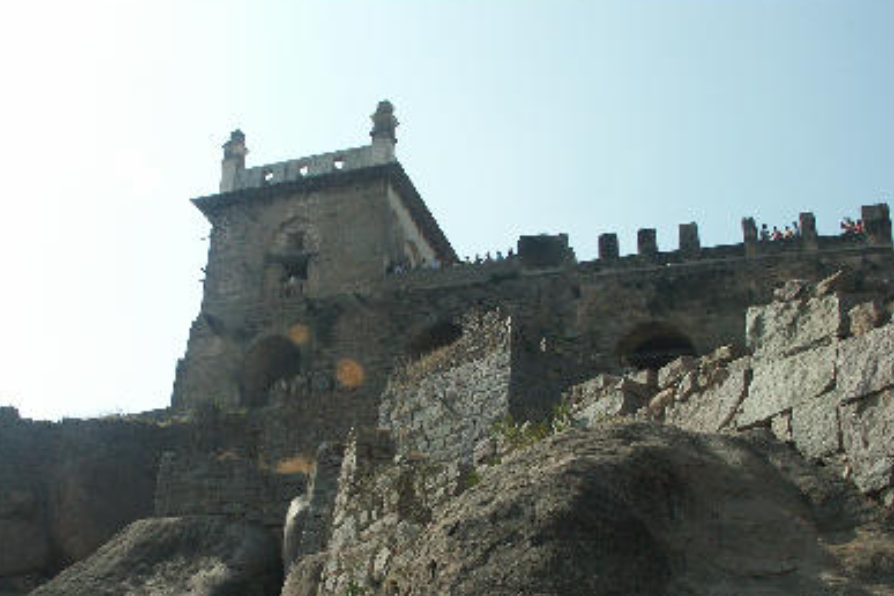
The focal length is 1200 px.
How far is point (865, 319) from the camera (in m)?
5.828
